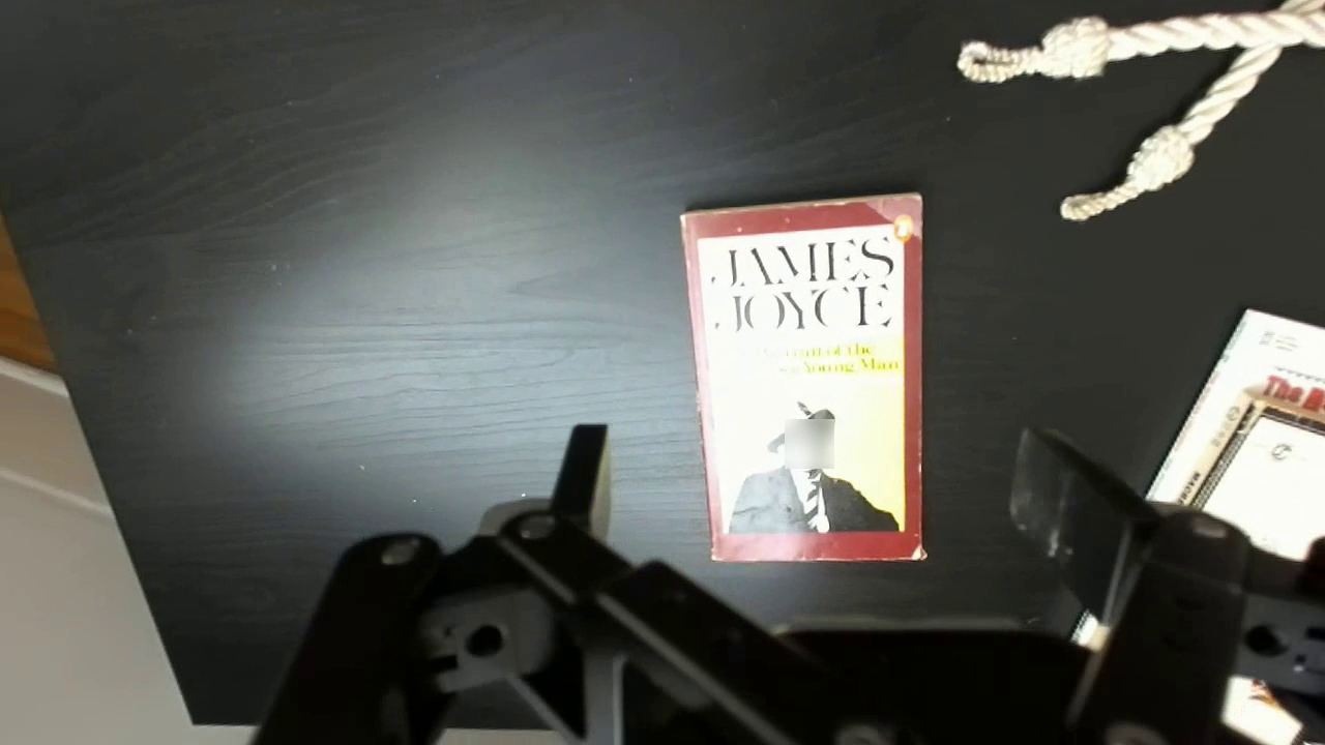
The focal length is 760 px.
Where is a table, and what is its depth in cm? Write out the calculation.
Position in the image: (362, 310)
Opposite edges: (60, 362), (1210, 362)
Size in the image = 1210 − 60 = 1150 px
Real size ≈ 59.5 cm
Depth = focal length × real size ÷ size in the image = 760 × 59.5 ÷ 1150 = 39.3 cm
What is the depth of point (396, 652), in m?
0.09
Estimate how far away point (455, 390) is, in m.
0.40
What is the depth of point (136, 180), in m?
0.39
